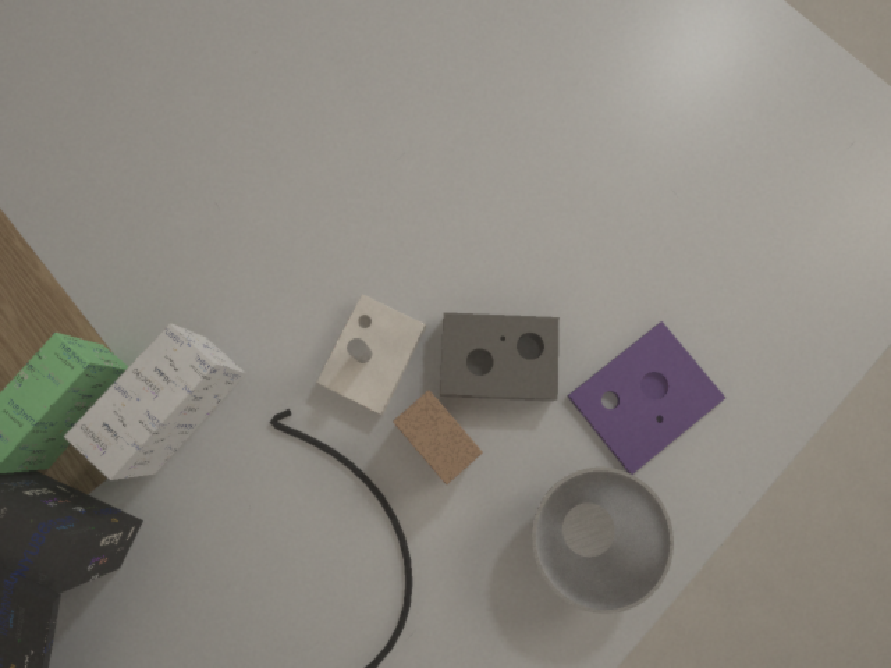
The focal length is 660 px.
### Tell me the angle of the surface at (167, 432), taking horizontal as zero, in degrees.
90 degrees

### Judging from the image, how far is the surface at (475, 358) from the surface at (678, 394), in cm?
17.7cm

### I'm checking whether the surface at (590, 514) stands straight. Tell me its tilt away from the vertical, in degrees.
90 degrees

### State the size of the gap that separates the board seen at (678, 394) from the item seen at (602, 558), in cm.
2.2cm

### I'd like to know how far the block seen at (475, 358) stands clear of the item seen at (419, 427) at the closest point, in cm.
0.5cm

